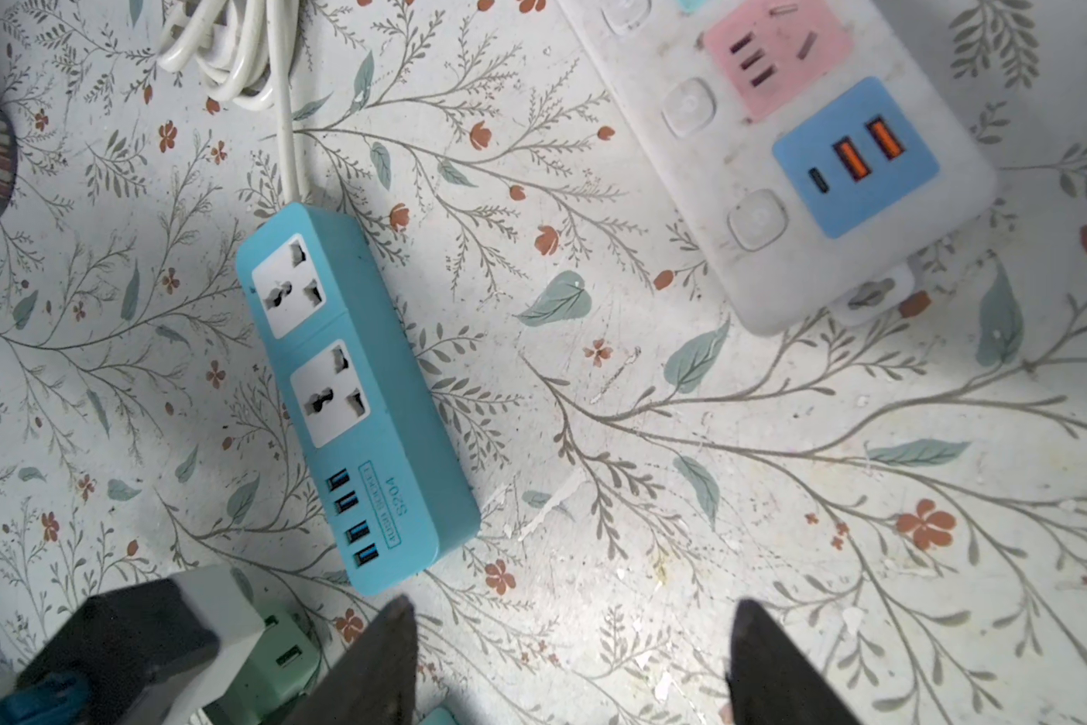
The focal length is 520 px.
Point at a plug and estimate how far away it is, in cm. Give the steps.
Position in the image: (779, 43)
Opposite edges: (745, 1), (807, 86)
Size in pixels = √((807 − 745)² + (86 − 1)²) = 105 px
Physical size ≈ 3.3 cm
Depth = focal length × physical size / size in pixels = 520 × 3.3 / 105 = 16.3 cm
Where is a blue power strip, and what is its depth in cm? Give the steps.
Position in the image: (402, 511)
Opposite edges: (289, 205), (422, 569)
Size in pixels = √((422 − 289)² + (569 − 205)²) = 388 px
Physical size ≈ 15.7 cm
Depth = focal length × physical size / size in pixels = 520 × 15.7 / 388 = 21.0 cm
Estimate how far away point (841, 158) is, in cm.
15.7
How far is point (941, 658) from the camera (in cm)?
17.0
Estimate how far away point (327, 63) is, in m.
0.27
